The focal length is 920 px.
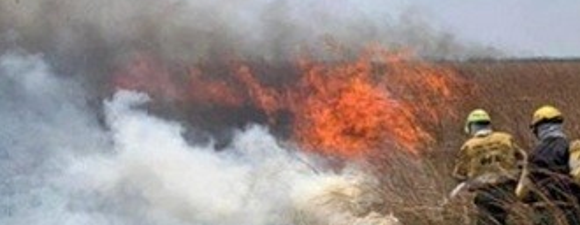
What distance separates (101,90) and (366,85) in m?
6.75

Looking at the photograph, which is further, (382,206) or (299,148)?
(299,148)

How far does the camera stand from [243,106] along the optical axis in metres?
20.8

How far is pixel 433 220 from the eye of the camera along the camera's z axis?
8373 millimetres

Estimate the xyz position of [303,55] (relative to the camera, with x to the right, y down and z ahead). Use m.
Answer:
(0.24, -1.03, 16.61)

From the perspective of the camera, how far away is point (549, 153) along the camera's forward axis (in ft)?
23.0

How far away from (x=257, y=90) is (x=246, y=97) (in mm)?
1504

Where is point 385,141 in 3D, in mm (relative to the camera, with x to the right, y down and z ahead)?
(1362, 412, 12993)

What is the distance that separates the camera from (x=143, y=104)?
64.6ft

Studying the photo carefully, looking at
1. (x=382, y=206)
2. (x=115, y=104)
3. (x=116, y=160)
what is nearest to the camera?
(x=382, y=206)

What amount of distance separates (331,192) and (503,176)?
10.1 ft

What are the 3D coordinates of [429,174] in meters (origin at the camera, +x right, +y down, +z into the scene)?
(1.65, 0.74, 10.76)

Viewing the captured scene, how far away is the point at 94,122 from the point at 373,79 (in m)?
5.35

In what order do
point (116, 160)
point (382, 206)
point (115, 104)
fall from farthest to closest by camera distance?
point (115, 104) > point (116, 160) > point (382, 206)

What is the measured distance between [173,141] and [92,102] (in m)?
7.17

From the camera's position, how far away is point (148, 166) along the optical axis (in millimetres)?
11963

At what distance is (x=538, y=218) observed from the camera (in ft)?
22.4

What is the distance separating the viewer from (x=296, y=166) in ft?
40.2

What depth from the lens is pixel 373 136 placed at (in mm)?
13582

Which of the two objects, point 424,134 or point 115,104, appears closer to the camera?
point 424,134

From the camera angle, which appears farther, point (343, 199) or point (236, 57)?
point (236, 57)

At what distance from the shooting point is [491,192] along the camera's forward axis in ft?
25.7

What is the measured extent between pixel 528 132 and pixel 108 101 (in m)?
8.46
